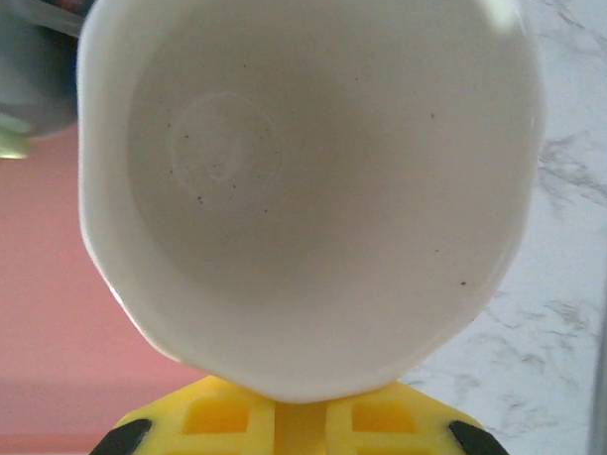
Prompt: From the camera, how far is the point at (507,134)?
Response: Roughly 8.1 cm from the viewpoint.

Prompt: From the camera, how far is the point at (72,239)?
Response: Roughly 27.3 cm from the viewpoint.

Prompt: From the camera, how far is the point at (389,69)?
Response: Roughly 9.5 cm from the viewpoint.

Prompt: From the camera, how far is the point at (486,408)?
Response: Roughly 33.3 cm from the viewpoint.

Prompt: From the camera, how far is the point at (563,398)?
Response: Roughly 34.9 cm from the viewpoint.

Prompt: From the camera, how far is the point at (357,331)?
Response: Roughly 7.8 cm from the viewpoint.

